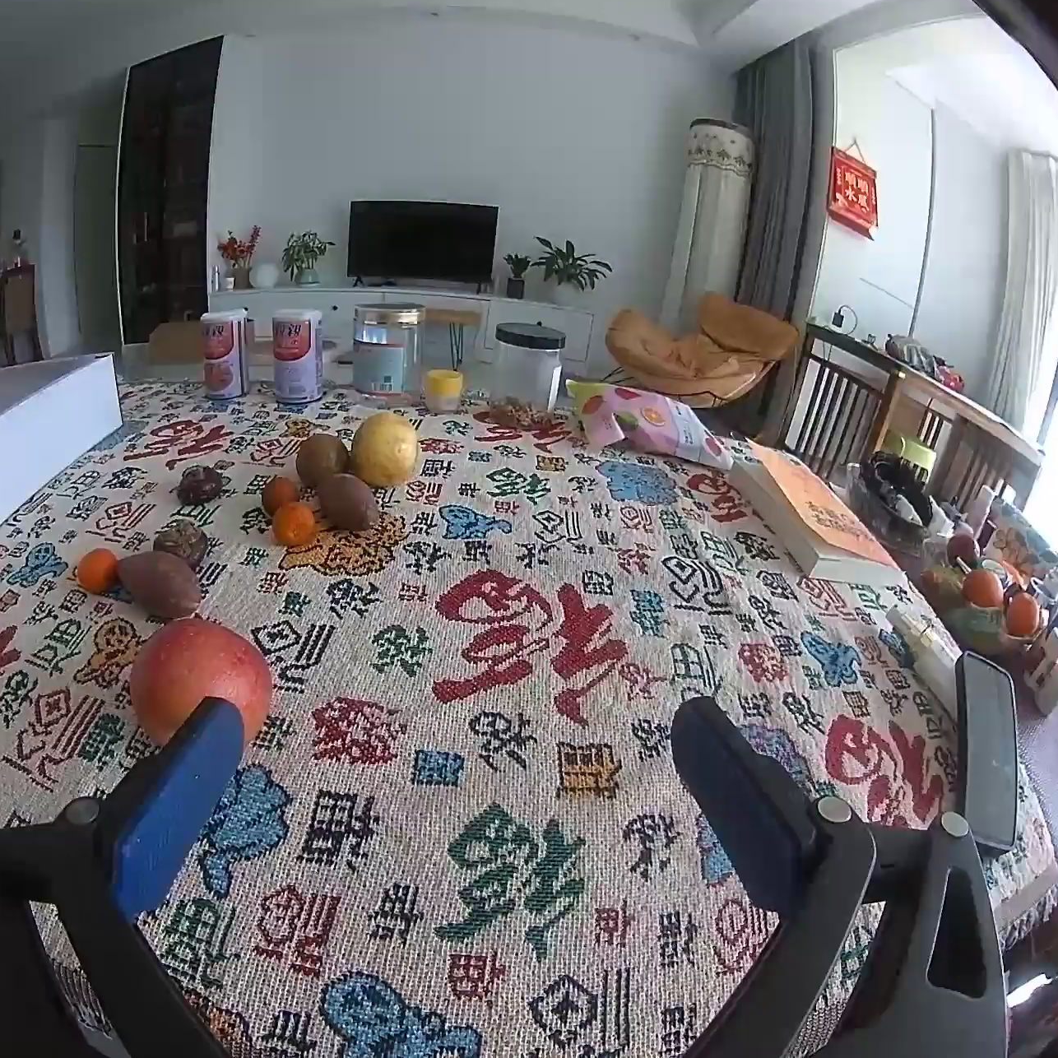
If you covered the right half of this photo with your hand, would most of the red apple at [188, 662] still be visible?

Yes.

Looking from the bottom of the picture upward, is the red apple seen later than the yellow fruit at [385, 447]?

No.

If the red apple and the yellow fruit at [385, 447] were accidentally swapped, on which side of the yellow fruit at [385, 447] would the red apple then be, left or right?

Right.

To make the yellow fruit at [385, 447] as far from the camera as the red apple, which way would the yellow fruit at [385, 447] need to move, away from the camera or toward the camera?

Toward the camera.

If a sonar at the camera pinged, whose echo would come back last, the red apple or the yellow fruit at [385, 447]?

The yellow fruit.

